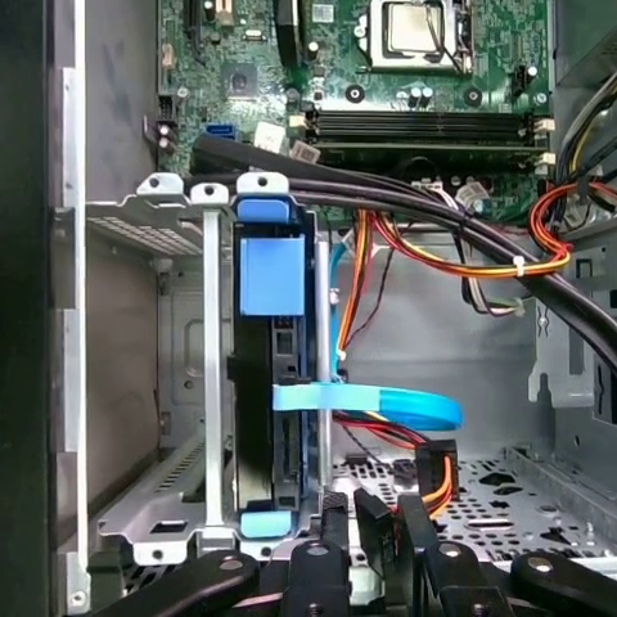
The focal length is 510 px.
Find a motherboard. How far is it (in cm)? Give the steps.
Position in the image: (414, 90)
Edges: (158, 111), (549, 111)
Size in pixels = 549 − 158 = 391 px
Physical size ≈ 24.1 cm
Depth = focal length × physical size ÷ size in pixels = 510 × 24.1 ÷ 391 = 31.4 cm
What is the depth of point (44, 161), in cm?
15.1
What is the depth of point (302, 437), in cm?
18.1
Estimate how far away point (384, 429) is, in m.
0.215
